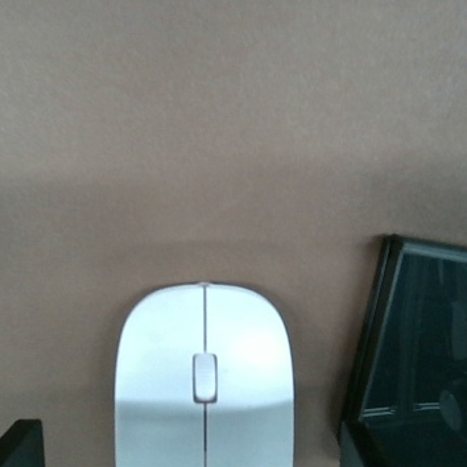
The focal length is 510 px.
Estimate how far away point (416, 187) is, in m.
0.169
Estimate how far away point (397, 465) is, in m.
0.169
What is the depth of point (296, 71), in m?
0.160
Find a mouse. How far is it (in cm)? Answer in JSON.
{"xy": [203, 371], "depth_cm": 15.2}
